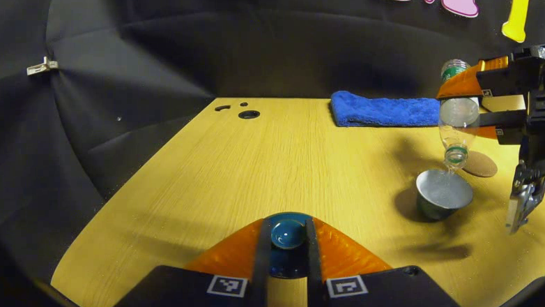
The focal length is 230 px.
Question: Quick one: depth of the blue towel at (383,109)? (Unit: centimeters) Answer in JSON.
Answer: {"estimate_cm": 50.6}

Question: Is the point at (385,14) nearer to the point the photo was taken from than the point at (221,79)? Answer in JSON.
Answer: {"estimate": true}

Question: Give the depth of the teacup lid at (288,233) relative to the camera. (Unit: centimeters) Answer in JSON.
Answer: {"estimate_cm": 13.3}

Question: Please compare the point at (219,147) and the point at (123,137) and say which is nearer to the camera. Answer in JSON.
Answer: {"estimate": "point at (219,147)"}

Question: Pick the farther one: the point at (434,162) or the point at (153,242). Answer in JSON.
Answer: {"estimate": "point at (434,162)"}

